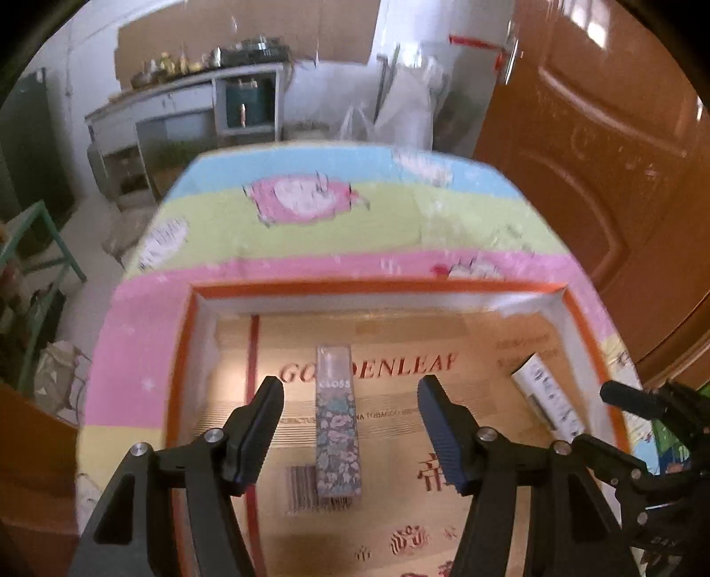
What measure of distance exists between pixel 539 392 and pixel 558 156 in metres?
0.664

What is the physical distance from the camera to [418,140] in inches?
41.78

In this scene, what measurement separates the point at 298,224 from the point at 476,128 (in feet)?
4.390

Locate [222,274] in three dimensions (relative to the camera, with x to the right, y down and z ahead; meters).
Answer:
(-0.102, -0.029, 0.196)

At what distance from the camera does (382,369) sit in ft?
0.531

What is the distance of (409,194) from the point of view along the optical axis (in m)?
0.298

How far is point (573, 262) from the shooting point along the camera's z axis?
0.932 ft

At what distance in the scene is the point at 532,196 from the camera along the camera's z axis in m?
0.585

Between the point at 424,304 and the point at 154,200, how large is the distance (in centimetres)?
183.2

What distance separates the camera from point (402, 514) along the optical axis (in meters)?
0.112

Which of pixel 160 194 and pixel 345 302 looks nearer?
pixel 345 302

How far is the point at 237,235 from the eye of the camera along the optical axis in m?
0.225

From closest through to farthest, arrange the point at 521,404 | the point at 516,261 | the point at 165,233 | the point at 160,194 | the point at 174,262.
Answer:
the point at 521,404, the point at 174,262, the point at 165,233, the point at 516,261, the point at 160,194

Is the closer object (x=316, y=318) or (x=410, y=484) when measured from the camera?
(x=410, y=484)

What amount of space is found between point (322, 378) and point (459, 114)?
1.522 meters

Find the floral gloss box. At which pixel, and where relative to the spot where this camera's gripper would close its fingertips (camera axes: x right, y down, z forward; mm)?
[338,421], offset (-6, 17, -10)

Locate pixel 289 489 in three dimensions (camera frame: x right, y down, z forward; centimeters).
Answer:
(-3.2, 9.0, 11.3)

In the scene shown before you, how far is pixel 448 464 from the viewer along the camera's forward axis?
0.246 feet
